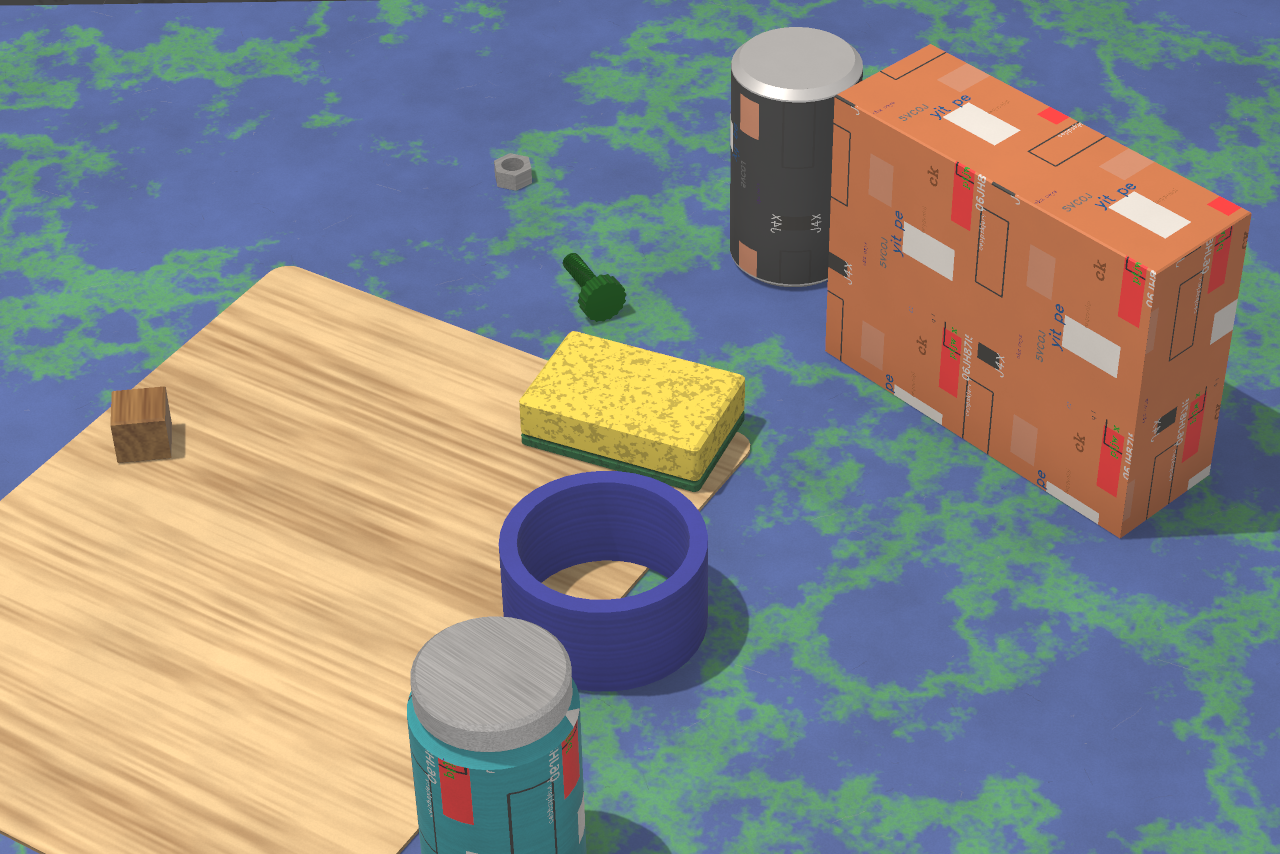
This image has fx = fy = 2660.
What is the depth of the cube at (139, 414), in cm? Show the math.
Real size ≈ 3.4 cm
Opposite edges: (137, 389), (144, 460)
Apparent size = √((144 - 137)² + (460 - 389)²) = 71 px
Distance from the camera = focal length × real size / apparent size = 2660 × 3.4 / 71 = 127.4 cm
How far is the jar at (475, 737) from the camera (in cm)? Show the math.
Real size ≈ 6.5 cm
Opposite edges: (409, 740), (580, 733)
Apparent size = √((580 - 409)² + (740 - 733)²) = 171 px
Distance from the camera = focal length × real size / apparent size = 2660 × 6.5 / 171 = 101.1 cm
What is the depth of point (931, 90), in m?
1.25
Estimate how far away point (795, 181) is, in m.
1.34
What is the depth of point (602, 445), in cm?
126.5
